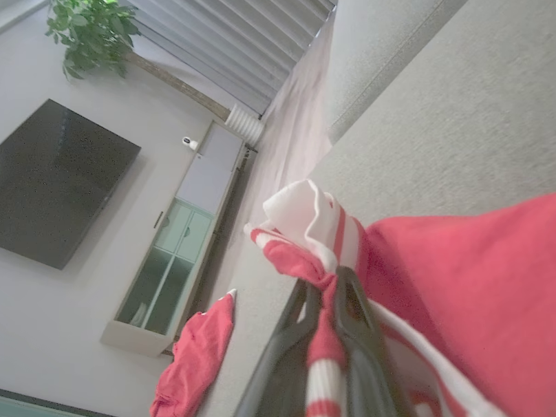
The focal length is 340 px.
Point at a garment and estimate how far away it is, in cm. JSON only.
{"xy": [537, 308], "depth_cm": 10.6}
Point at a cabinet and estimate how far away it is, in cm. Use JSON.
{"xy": [173, 253], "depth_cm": 228.9}
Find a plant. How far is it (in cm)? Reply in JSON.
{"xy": [90, 25], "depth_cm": 276.9}
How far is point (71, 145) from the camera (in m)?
2.46
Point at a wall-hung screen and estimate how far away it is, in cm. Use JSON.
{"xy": [35, 184], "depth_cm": 220.1}
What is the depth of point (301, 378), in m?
0.07
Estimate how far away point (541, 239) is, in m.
0.11
